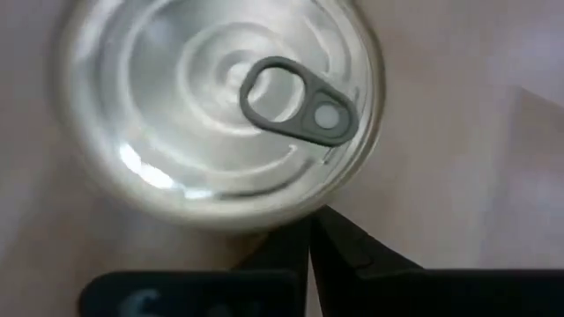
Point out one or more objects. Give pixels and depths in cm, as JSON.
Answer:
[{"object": "can", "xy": [220, 105], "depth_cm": 11.4}]

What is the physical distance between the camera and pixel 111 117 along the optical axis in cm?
10.7

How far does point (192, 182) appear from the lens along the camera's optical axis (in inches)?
4.23

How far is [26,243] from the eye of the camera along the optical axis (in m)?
0.094

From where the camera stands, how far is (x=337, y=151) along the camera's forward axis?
0.388 feet

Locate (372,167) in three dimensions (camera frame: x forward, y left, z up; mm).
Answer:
(121, -38, -3)

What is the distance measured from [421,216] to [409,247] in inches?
0.58

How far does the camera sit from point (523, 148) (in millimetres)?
137

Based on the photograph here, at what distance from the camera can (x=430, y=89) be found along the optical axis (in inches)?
5.29

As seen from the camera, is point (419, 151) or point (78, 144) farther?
point (419, 151)

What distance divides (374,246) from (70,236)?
99 millimetres

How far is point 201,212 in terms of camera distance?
10.6cm

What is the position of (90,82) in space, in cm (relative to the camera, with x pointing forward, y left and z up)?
(10.8, 7.4, 3.0)

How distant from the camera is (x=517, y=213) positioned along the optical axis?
129 millimetres

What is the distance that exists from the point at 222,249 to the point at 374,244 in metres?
0.061

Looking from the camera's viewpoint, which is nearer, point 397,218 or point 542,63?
point 397,218

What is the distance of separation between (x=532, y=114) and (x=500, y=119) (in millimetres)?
20
